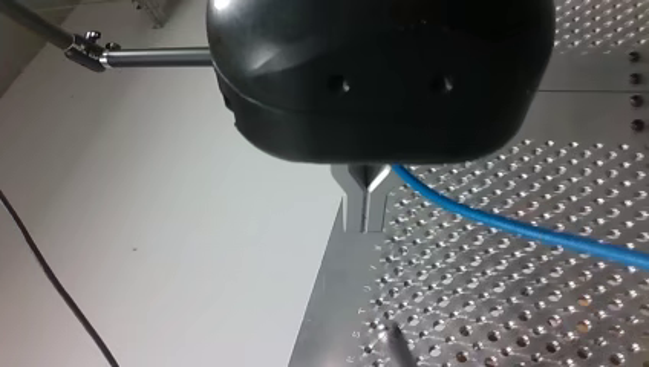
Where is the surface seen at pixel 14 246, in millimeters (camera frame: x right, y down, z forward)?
(-1037, 161, 1534)

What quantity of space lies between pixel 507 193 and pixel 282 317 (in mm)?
823

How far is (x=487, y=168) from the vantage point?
435 mm

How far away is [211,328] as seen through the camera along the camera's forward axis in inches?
46.14

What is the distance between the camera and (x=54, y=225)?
5.066ft

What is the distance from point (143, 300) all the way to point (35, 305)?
0.364 meters

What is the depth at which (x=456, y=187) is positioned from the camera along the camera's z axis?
17.03 inches

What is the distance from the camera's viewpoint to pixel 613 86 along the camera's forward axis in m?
0.450

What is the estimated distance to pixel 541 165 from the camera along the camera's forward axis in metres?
0.422

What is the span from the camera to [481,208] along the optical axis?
0.411 m

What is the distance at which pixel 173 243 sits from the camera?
1365mm

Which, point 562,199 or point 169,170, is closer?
point 562,199

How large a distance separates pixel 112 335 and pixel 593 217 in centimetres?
121.9

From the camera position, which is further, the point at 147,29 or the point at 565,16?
the point at 147,29

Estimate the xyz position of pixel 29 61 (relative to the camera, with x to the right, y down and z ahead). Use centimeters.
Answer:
(-141.6, -64.4, 219.8)

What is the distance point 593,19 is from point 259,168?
1.071m

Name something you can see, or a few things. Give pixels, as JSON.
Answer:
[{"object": "blue cable", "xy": [519, 230]}]

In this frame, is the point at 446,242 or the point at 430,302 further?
the point at 446,242
